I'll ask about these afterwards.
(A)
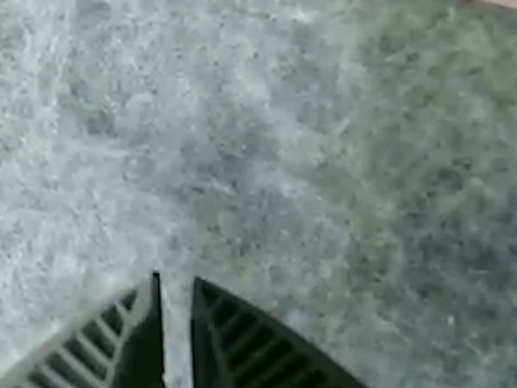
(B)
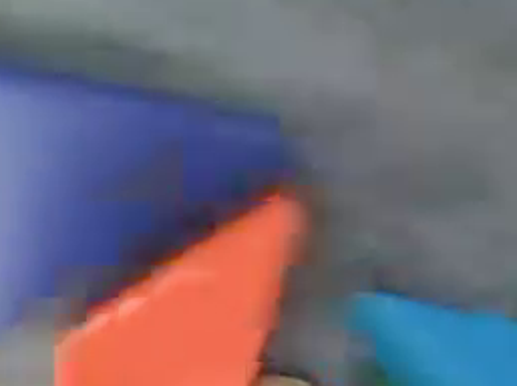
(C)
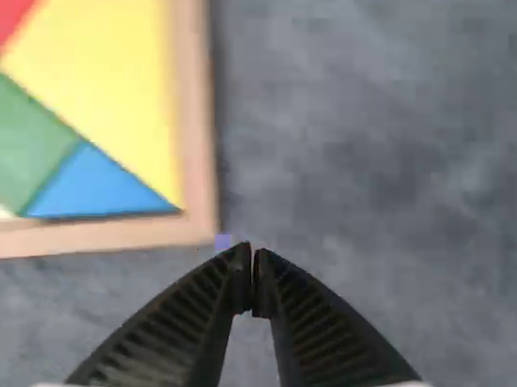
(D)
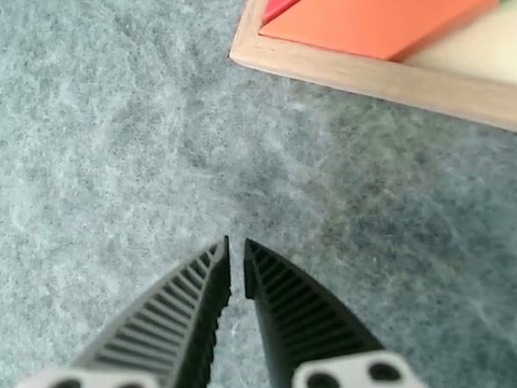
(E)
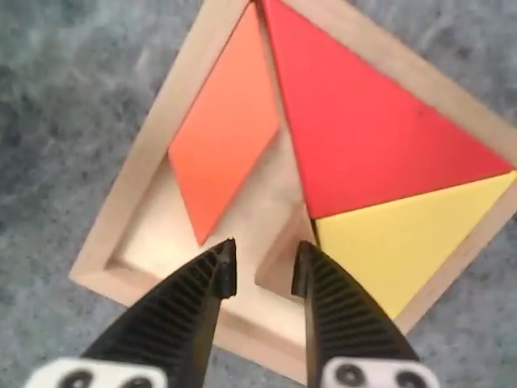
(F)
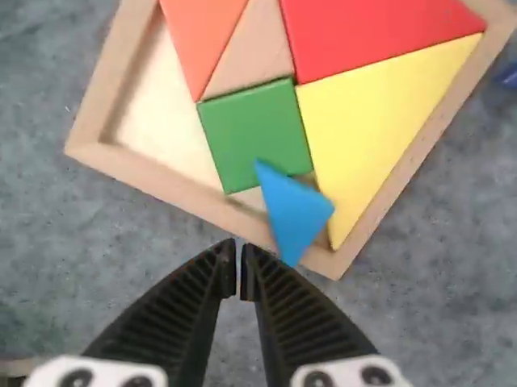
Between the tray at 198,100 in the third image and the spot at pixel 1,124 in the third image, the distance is 5.8 cm.
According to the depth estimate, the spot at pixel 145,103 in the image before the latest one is 11.7 cm from the camera.
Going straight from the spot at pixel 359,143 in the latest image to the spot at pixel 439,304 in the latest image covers 9.2 cm.
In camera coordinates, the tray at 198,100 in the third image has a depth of 13.2 cm.
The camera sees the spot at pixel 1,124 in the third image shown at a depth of 13.2 cm.
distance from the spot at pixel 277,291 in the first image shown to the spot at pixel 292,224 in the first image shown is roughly 1.3 cm
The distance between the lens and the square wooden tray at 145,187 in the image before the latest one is 11.9 cm.
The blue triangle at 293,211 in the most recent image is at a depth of 13.7 cm.
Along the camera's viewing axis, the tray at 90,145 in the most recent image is 13.1 cm out.
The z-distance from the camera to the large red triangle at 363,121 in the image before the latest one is 11.1 cm.
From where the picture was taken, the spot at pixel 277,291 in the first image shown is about 14.2 cm away.
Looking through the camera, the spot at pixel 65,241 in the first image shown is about 16.0 cm away.
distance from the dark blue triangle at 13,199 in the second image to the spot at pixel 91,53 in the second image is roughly 1.9 cm
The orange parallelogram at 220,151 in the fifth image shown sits 11.3 cm from the camera.
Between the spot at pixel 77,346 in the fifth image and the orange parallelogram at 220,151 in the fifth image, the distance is 10.3 cm.
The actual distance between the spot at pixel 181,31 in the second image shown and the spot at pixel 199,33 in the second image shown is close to 0.2 cm.
